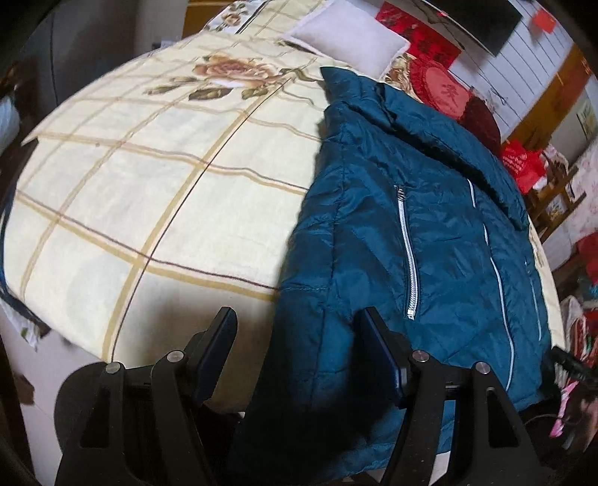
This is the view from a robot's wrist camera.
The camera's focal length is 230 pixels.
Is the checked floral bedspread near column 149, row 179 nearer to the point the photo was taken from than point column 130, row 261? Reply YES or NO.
NO.
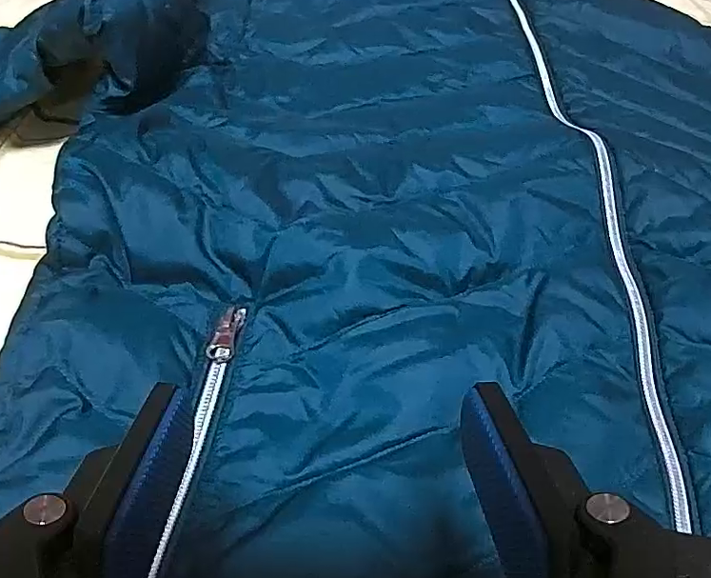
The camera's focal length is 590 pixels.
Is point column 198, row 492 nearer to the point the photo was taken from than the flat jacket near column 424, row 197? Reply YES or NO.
YES.
